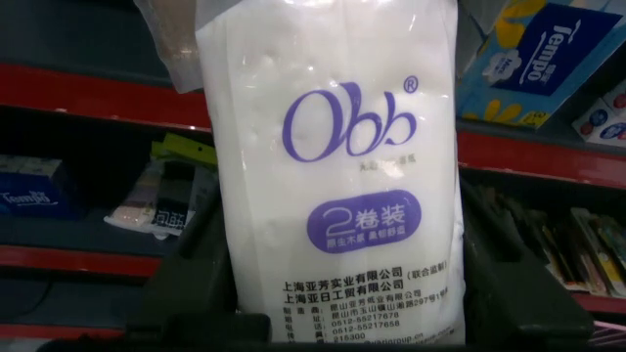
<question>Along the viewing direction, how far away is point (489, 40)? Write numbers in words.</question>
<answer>Twenty-eight centimetres.</answer>
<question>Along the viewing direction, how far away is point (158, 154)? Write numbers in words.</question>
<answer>Seventy centimetres.</answer>
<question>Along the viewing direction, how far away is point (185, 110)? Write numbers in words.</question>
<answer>Thirty-one centimetres.</answer>
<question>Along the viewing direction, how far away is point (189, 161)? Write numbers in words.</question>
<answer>Seventy centimetres.</answer>
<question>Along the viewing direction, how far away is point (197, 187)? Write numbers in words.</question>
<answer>Sixty-seven centimetres.</answer>
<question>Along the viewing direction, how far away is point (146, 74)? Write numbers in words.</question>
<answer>Thirty-one centimetres.</answer>
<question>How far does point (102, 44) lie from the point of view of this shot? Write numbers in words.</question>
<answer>Thirty-three centimetres.</answer>
